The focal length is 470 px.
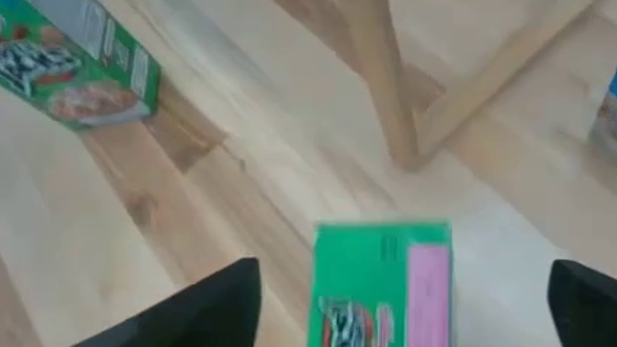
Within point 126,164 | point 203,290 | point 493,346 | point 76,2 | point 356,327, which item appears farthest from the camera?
point 126,164

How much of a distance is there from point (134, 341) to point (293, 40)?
1.040 ft

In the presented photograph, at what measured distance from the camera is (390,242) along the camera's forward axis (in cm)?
14.2

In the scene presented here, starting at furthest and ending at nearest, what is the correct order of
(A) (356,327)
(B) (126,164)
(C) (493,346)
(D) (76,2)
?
(B) (126,164)
(D) (76,2)
(C) (493,346)
(A) (356,327)

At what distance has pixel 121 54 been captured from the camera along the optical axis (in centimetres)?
34.0

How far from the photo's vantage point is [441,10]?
1.093 ft

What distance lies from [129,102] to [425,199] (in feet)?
0.721

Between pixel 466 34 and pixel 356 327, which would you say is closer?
pixel 356 327

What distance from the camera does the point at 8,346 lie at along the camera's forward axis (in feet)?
1.048

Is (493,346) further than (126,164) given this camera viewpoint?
No

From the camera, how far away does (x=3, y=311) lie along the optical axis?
1.091 ft

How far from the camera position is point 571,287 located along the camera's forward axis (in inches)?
3.48

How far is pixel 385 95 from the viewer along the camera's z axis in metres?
0.223

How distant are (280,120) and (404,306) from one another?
21.8cm

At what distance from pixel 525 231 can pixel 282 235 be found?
0.471 ft

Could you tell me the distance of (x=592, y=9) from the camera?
29.4 centimetres

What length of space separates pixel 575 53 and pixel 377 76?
0.525 ft

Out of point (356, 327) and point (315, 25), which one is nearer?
point (356, 327)

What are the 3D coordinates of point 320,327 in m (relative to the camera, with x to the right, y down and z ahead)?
(0.004, 0.045, 0.137)

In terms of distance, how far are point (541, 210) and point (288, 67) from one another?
0.200 meters

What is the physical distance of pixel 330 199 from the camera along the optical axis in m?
0.294

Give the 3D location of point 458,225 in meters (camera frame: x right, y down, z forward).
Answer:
(0.087, 0.030, 0.262)

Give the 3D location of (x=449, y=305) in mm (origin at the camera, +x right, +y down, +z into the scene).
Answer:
(41, 39, 132)
